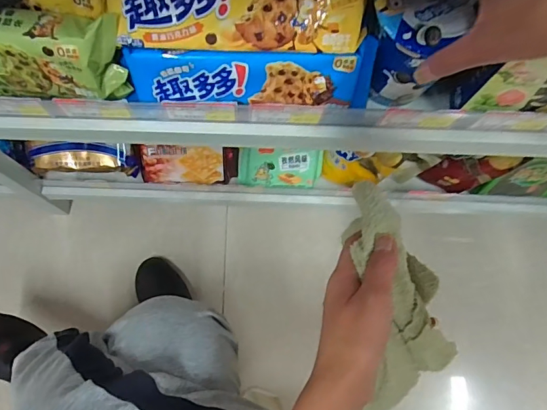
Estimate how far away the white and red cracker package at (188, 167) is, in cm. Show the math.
Endpoints: (140, 163), (238, 167)
Actual size ≈ 15.1 cm
Size in the image = √((238 - 140)² + (167 - 163)²) = 98 px
Focal length ≈ 430 px
Distance from the camera = focal length · actual size / size in the image = 430 · 15.1 / 98 = 66.3 cm
